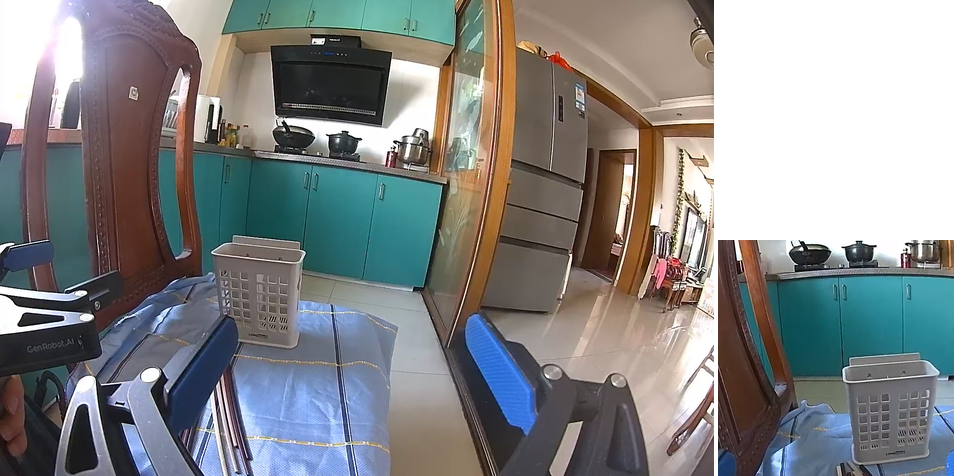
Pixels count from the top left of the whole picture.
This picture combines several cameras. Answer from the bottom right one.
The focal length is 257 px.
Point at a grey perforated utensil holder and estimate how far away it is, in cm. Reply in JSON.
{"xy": [890, 411], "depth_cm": 37.8}
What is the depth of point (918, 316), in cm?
162.6
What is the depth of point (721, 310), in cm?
32.0
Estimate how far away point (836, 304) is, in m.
1.66
